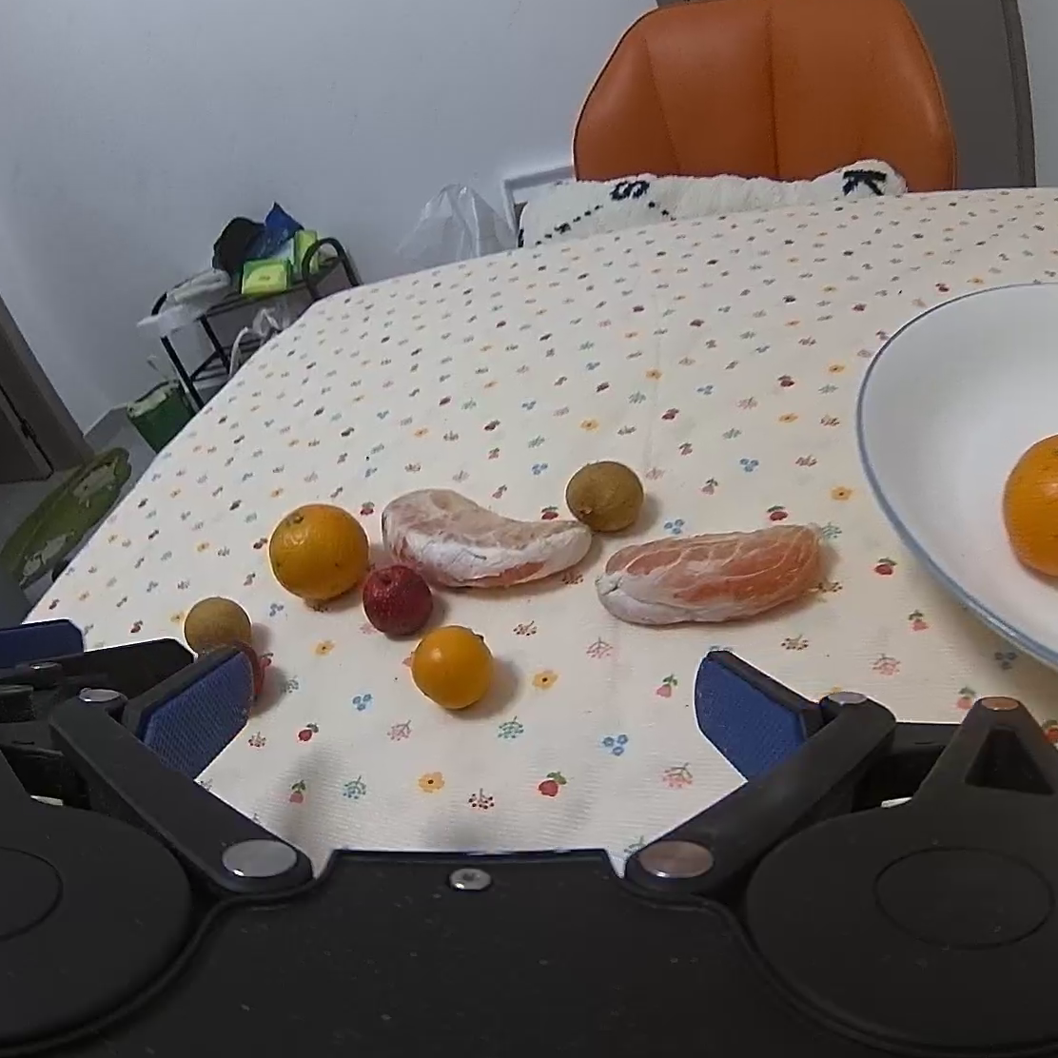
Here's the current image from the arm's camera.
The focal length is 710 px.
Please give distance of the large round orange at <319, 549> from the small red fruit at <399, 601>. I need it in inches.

About 1.6 in apart.

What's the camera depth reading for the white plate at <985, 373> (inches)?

Around 8.6 in.

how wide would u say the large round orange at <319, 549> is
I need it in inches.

I'd say 1.5 in.

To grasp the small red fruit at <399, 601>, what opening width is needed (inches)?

roughly 1.0 in

